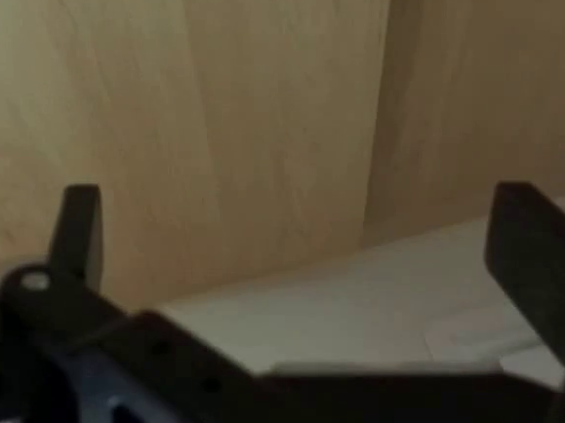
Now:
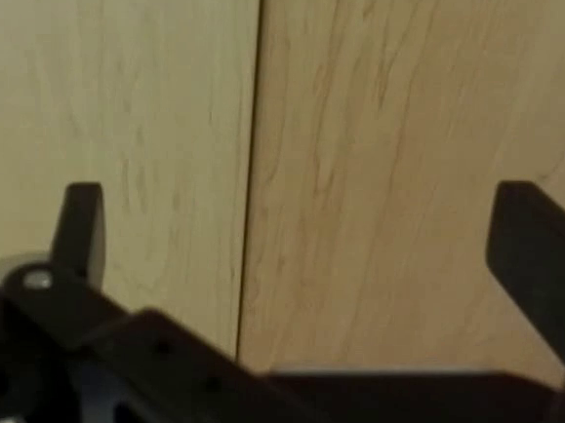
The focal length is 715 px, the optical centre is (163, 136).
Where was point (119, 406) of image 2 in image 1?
on the gripper
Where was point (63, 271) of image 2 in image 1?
on the gripper
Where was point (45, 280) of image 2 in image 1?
on the gripper
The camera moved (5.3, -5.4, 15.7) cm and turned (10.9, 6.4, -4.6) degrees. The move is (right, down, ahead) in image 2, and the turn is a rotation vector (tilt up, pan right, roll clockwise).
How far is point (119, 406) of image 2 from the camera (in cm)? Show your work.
Same point in image 1: it moves with the camera, so can't triangulate
Depth ≈ 9.4 cm
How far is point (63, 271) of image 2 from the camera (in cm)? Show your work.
Same point in image 1: it moves with the camera, so can't triangulate
Depth ≈ 11.8 cm
